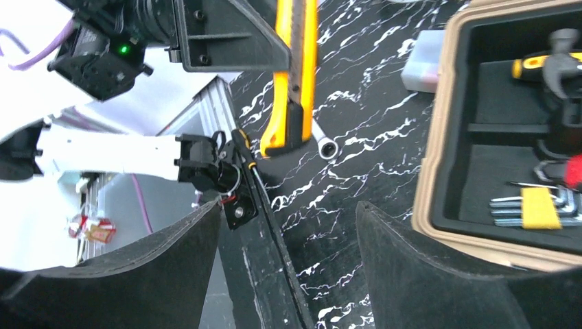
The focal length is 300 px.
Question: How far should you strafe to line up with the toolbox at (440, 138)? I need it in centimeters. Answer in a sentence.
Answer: The horizontal offset in the image from the tool tip to the toolbox at (440, 138) is 13.3 cm right.

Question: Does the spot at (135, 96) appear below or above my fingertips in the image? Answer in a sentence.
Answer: In the image, the spot at (135, 96) is above the fingertips.

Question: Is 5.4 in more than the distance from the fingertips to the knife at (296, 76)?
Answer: yes

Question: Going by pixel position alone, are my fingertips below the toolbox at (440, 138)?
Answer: Yes.

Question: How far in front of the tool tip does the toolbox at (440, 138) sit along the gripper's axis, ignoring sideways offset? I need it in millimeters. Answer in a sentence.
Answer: The approach depth from the fingertips to the toolbox at (440, 138) is about 103 mm.

